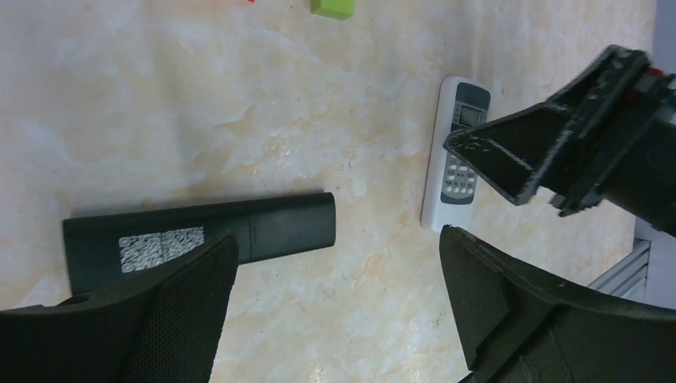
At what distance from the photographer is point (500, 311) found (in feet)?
0.314

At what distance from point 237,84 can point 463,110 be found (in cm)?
18.6

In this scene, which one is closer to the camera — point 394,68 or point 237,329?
point 237,329

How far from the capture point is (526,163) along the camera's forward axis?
22.3 centimetres

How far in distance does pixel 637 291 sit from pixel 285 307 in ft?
2.355

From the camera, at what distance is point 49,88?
16.1cm

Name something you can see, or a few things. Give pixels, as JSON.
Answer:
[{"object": "black remote", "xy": [199, 235]}]

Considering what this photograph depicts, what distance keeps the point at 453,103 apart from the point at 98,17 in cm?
24.3

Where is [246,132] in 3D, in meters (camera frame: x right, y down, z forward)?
(-0.060, -0.036, 0.213)

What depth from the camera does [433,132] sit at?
0.979ft

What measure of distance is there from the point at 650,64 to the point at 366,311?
0.809ft

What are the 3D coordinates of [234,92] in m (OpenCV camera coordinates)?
(-0.065, -0.059, 0.206)

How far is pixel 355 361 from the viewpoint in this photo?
291mm

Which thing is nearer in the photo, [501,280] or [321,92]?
[501,280]

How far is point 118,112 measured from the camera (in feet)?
0.579

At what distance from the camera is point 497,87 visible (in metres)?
0.337

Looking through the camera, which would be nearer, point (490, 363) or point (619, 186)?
point (490, 363)

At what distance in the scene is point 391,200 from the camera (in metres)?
0.285
